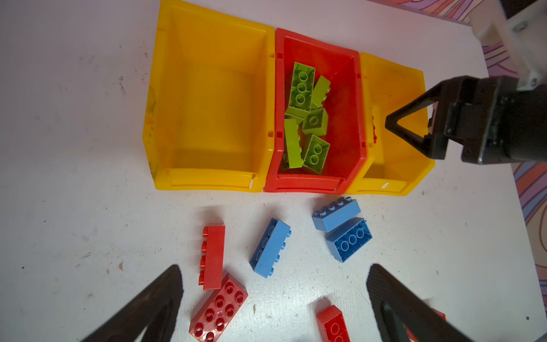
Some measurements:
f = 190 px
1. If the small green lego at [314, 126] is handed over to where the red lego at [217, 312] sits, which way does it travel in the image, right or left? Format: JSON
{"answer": "left"}
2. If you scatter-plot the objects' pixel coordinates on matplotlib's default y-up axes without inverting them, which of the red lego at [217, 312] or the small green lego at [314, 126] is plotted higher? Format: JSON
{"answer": "the red lego"}
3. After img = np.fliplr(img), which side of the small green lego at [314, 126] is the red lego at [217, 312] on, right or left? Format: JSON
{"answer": "right"}
